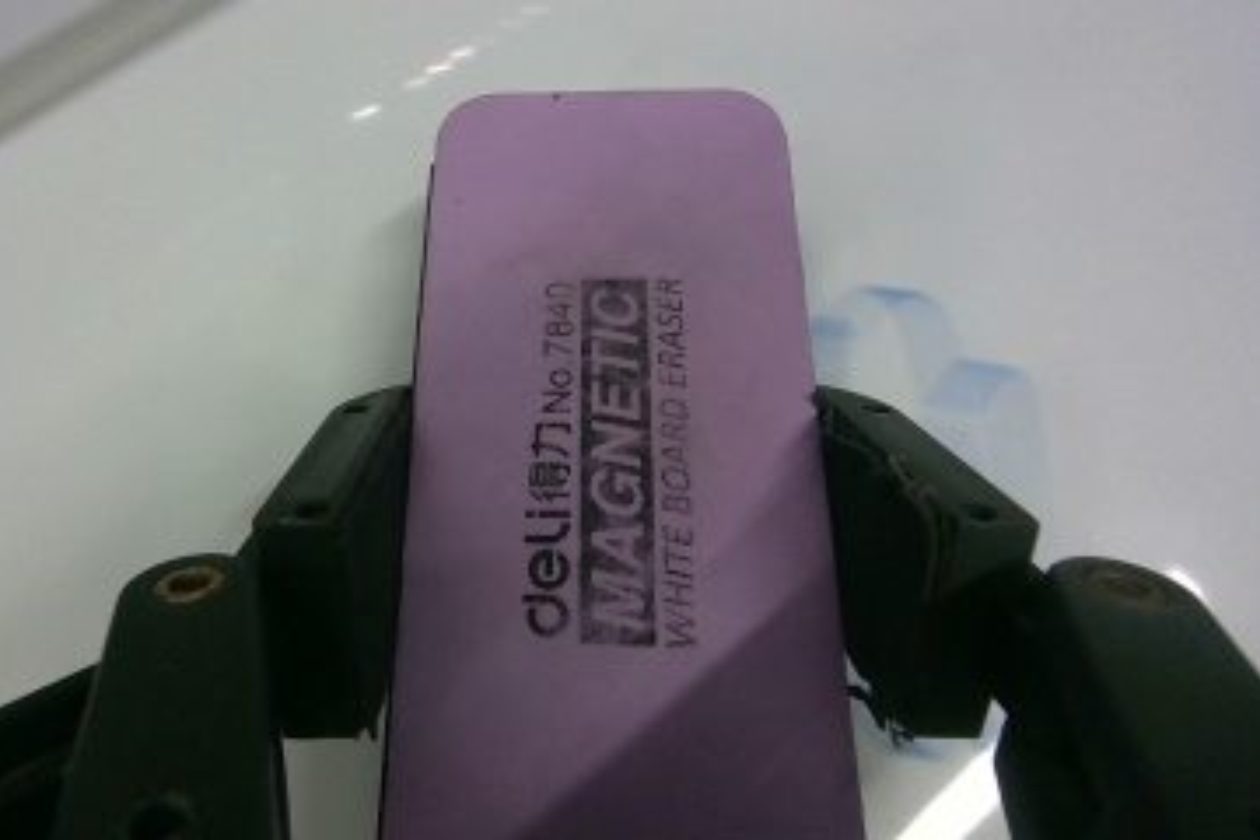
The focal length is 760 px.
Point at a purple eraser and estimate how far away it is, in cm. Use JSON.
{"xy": [621, 708], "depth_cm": 7.6}
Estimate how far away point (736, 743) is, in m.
0.075
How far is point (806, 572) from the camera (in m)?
0.080
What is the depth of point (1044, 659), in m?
0.060
